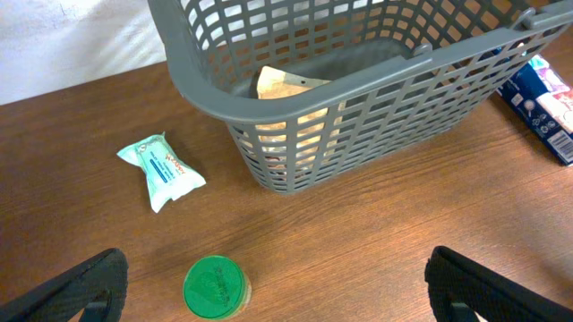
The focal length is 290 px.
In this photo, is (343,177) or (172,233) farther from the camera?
(343,177)

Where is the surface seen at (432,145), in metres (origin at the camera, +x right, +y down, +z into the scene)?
(0.249, -0.027, 0.494)

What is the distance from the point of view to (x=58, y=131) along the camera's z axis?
0.524 m

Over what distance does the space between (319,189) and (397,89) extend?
0.237 meters

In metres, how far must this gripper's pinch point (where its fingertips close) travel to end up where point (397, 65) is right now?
0.167

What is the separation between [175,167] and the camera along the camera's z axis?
449 millimetres

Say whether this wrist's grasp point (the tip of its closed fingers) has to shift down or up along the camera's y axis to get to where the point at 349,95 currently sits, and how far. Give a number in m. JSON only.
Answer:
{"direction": "up", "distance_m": 0.078}

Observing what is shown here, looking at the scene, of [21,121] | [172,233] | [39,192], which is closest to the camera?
[172,233]

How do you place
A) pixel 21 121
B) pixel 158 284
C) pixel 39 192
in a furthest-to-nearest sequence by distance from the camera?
pixel 21 121
pixel 39 192
pixel 158 284

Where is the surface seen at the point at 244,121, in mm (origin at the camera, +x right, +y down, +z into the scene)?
(-27, -26, 185)

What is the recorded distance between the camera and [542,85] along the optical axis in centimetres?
48.0

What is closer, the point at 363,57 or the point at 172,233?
the point at 172,233

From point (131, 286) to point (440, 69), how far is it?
0.262m

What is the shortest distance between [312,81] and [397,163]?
0.200 metres

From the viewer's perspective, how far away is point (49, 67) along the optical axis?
0.531 metres

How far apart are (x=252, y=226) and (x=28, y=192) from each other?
0.374 metres

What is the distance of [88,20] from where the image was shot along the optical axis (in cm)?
49.0

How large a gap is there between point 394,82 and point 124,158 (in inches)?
16.70

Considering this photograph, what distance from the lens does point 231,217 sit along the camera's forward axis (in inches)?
17.35

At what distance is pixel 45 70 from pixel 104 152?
0.204 m

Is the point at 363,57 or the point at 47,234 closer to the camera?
the point at 47,234

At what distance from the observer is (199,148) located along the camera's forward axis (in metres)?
0.501

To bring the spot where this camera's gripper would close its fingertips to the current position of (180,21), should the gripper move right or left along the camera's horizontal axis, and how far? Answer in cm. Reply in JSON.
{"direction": "left", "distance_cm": 8.5}

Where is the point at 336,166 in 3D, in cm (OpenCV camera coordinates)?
(6.8, 0.8, 40.7)

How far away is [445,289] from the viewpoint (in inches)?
2.90

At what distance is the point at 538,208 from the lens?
43.7cm

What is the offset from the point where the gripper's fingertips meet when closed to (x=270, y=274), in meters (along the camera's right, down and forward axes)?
(-0.022, 0.122, 0.306)
